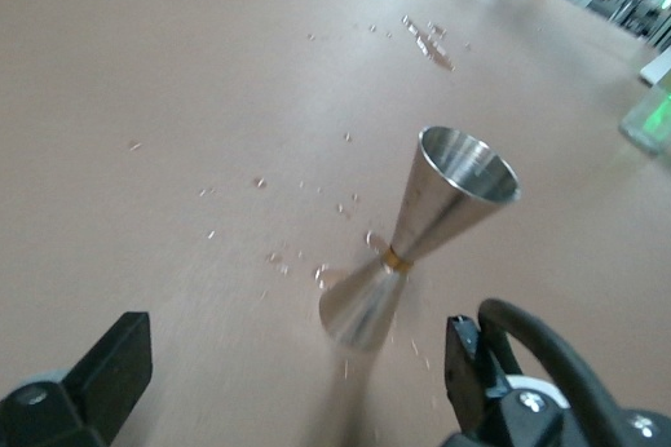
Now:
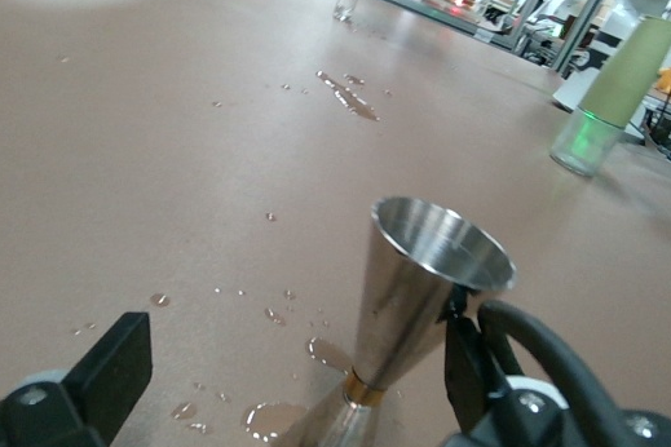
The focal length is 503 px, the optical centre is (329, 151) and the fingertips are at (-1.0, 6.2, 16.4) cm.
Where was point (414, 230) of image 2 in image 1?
[450, 153]
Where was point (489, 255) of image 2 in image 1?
[502, 178]
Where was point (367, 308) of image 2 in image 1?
[405, 207]
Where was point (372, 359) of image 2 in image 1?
[405, 239]
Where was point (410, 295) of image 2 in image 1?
[438, 202]
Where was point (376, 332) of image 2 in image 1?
[410, 224]
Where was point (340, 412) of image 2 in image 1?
[377, 274]
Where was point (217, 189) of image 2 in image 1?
[307, 108]
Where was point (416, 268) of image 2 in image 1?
[444, 182]
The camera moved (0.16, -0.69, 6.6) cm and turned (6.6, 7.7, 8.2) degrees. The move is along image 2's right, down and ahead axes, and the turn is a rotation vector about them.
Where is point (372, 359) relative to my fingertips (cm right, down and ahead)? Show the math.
Match in image 1: (405, 239)
Lens distortion: small
With the camera's turn undone = (405, 239) rotated by (-6.6, -7.7, -8.2) degrees = (354, 291)
Disparity in y = 291 - 359 = -68 px
Pixels from centre = 291 - 151 = 140 px
Depth = (focal length * move down - pixels from centre * move ahead) / disparity = (503 * (-0.69) - 140 * 6.6) / (-68) = (-347.07 - 924) / (-68) = -1271.07 / (-68) = 18.7 cm
Right of the camera = (x - centre x) * depth / focal length = (372 - 329) * 18.7 / 503 = 1.6 cm
Down from the camera = (y - centre y) * depth / focal length = (359 - 151) * 18.7 / 503 = 7.7 cm
Offset = (right, down, depth) - fingertips = (1.6, 7.7, 18.7) - (-1.0, 6.2, 16.4) = (2.6, 1.5, 2.3) cm
Between the fingers? no
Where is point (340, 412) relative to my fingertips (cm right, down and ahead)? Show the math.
Match in image 1: (377, 274)
Lens distortion: small
With the camera's turn undone = (377, 274) rotated by (-6.6, -7.7, -8.2) degrees = (332, 333)
Disparity in y = 333 - 412 = -79 px
Pixels from centre = 333 - 151 = 182 px
Depth = (focal length * move down - pixels from centre * move ahead) / disparity = (503 * (-0.69) - 182 * 6.6) / (-79) = (-347.07 - 1201.2) / (-79) = -1548.27 / (-79) = 19.6 cm
Right of the camera = (x - centre x) * depth / focal length = (340 - 329) * 19.6 / 503 = 0.4 cm
Down from the camera = (y - centre y) * depth / focal length = (412 - 151) * 19.6 / 503 = 10.2 cm
Offset = (right, down, depth) - fingertips = (0.4, 10.2, 19.6) - (-1.0, 6.2, 16.4) = (1.4, 4.0, 3.2) cm
Between the fingers? no
